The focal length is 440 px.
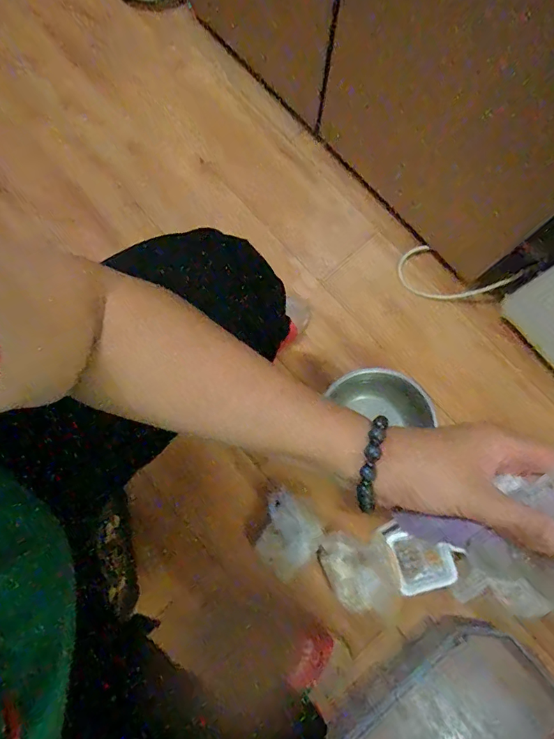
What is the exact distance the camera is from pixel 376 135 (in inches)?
31.27

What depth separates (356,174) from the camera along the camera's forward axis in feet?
2.77

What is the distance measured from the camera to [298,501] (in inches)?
30.39

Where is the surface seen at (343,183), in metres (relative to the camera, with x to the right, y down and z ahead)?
(0.129, -0.361, 0.854)

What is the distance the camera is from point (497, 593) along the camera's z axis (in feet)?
2.32

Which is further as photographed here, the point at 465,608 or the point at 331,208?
the point at 331,208

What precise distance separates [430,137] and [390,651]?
89.5cm

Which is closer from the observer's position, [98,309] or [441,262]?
[98,309]

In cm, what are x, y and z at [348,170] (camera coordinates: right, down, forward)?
(13.6, -38.0, 84.1)

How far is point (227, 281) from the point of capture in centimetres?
43.2

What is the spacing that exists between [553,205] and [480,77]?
0.24 metres

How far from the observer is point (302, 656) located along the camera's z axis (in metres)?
0.69

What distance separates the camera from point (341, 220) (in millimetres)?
892

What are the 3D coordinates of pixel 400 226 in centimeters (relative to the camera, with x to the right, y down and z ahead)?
(24.2, -28.1, 86.6)

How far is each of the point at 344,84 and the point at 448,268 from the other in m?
0.37

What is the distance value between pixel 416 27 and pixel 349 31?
105 millimetres

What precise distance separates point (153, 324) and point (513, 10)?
0.72 meters

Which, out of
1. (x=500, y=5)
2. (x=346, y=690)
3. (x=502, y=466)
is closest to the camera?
(x=502, y=466)

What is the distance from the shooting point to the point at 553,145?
27.90 inches

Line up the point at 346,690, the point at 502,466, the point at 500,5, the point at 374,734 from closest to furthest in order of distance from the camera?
the point at 502,466
the point at 500,5
the point at 346,690
the point at 374,734

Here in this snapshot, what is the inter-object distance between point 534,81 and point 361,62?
0.872 ft

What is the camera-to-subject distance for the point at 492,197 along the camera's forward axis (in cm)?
78.3

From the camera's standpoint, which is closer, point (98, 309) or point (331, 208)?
point (98, 309)
